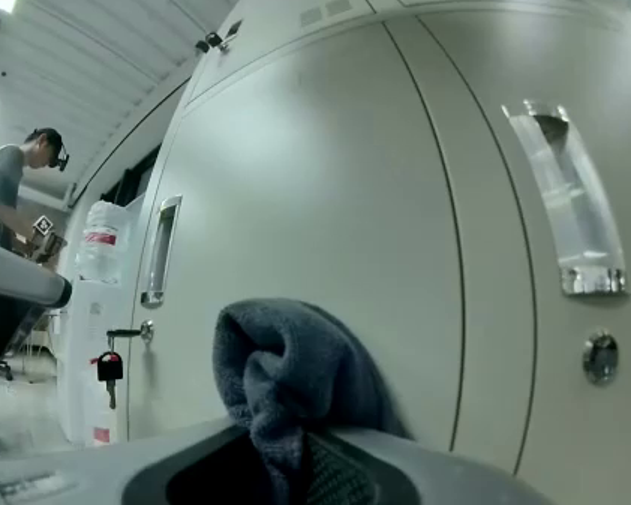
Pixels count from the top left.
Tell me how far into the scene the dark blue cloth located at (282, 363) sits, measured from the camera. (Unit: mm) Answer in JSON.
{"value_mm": 84}
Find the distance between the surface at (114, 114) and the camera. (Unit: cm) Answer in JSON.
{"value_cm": 187.2}
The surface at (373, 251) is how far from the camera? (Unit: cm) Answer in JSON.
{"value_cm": 11.1}
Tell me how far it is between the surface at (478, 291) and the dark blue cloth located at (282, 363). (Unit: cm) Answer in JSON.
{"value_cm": 8.8}
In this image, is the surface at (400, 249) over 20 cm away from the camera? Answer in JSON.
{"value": false}
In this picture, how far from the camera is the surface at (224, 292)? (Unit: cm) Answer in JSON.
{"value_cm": 13.9}
